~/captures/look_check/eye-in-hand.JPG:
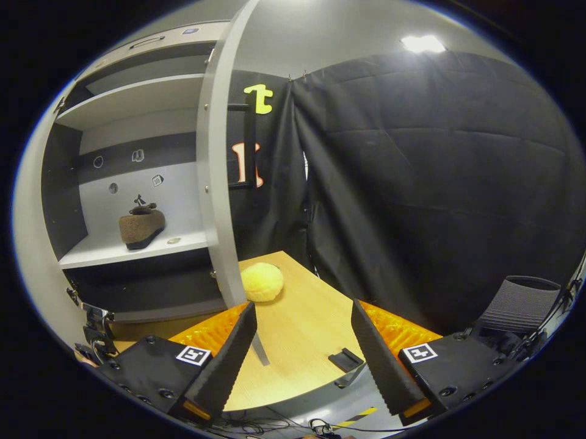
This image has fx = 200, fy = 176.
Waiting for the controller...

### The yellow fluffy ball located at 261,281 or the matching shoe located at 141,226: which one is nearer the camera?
matching shoe

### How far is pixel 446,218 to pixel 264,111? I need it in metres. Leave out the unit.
1.18

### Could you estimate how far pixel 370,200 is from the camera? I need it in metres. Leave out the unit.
0.82

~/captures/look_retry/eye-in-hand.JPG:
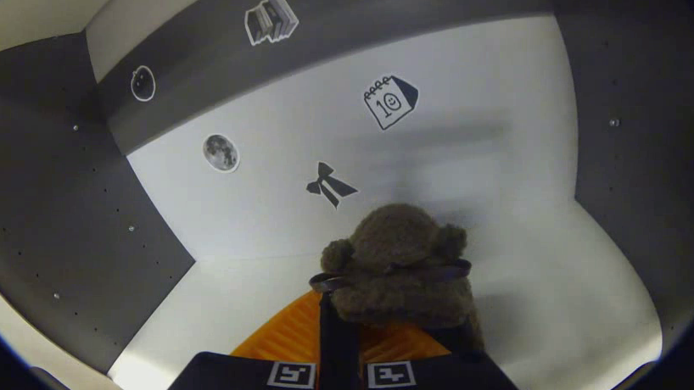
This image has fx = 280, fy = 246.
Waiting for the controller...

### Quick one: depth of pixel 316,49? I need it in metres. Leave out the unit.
0.19

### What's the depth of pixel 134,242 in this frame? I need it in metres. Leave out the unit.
0.26

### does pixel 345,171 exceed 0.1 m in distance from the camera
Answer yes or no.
Yes.

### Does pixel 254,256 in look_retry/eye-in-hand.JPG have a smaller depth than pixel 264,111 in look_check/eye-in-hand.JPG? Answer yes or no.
Yes.

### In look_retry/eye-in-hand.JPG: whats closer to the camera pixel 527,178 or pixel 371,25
pixel 371,25

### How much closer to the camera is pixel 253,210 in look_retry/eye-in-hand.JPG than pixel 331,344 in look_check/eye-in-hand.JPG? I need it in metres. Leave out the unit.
0.13

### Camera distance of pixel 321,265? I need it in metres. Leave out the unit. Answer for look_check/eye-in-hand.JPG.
1.06

